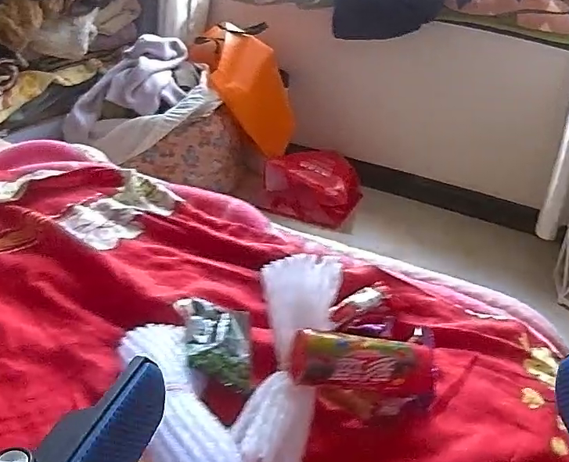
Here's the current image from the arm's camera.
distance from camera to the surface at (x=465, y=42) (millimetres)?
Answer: Around 1370 mm.
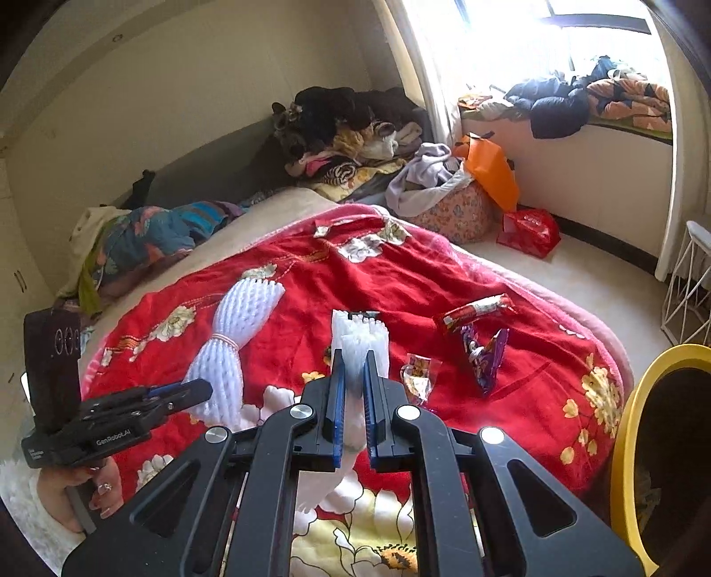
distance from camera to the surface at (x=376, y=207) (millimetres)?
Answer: Around 805 mm.
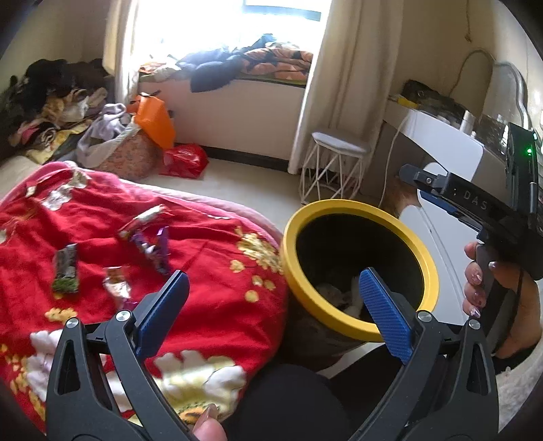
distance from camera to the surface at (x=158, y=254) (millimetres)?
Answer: Around 231 mm.
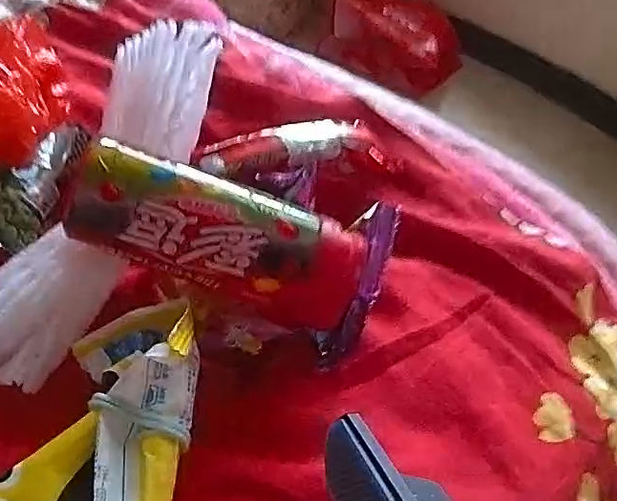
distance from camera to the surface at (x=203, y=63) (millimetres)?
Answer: Around 198 mm.
